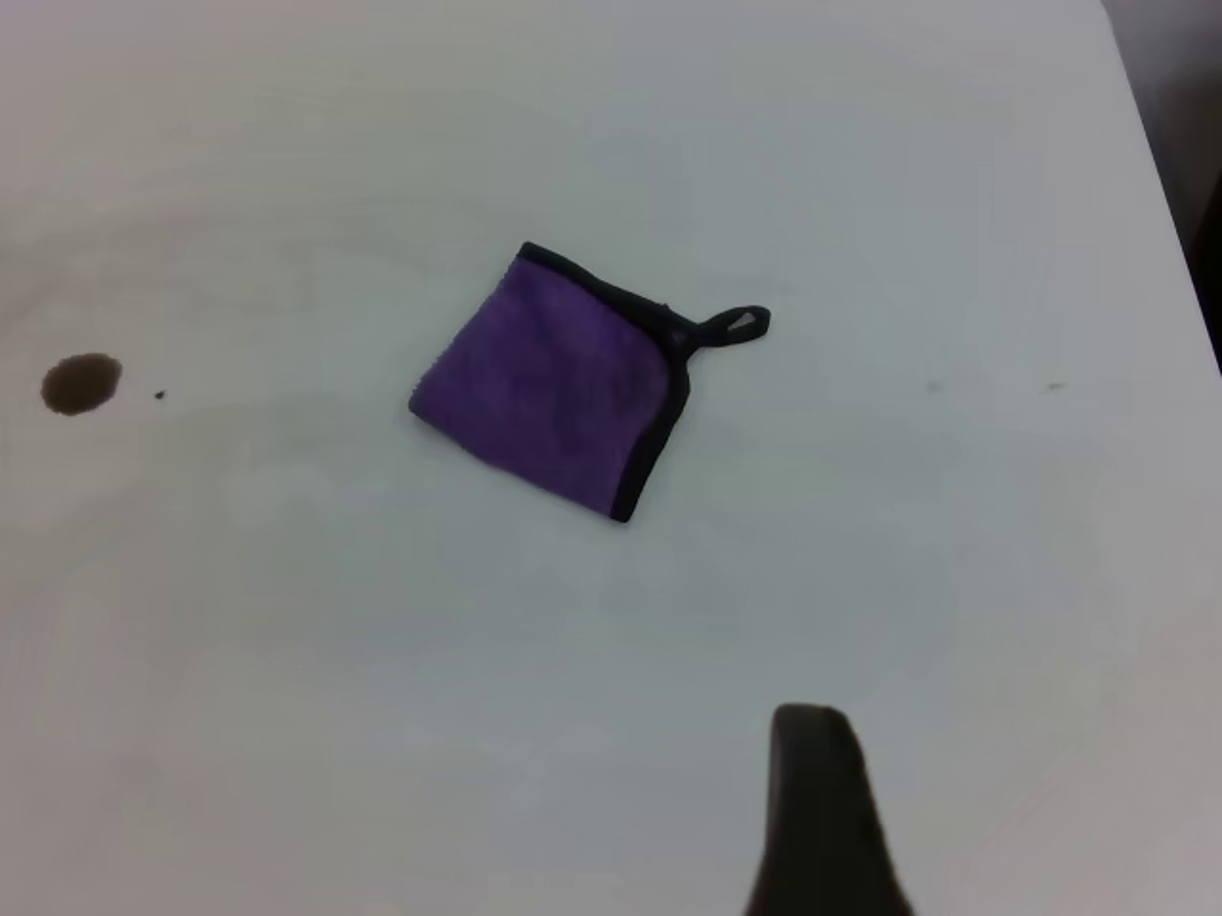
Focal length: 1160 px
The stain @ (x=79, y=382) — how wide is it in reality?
0.03 m
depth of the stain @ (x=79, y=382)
0.56 m
